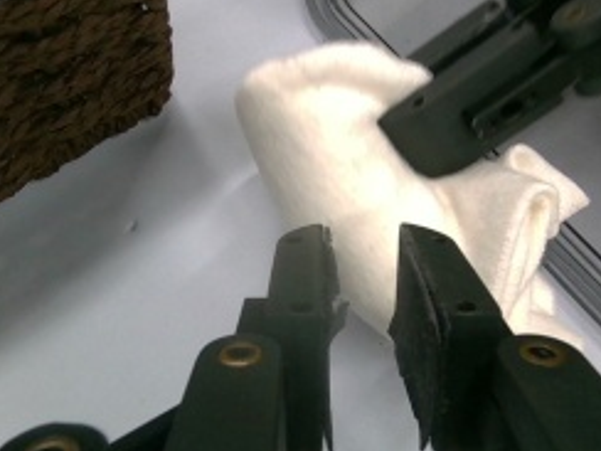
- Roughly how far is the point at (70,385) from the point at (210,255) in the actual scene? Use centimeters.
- about 4.6 centimeters
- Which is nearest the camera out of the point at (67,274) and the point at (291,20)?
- the point at (67,274)
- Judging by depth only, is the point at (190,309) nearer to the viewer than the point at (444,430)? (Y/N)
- N
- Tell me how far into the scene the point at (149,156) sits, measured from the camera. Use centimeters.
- about 15.3 centimeters
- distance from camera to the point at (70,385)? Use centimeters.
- about 12.7 centimeters
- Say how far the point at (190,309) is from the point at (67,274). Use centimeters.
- about 3.2 centimeters
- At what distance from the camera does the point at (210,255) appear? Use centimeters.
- about 14.5 centimeters
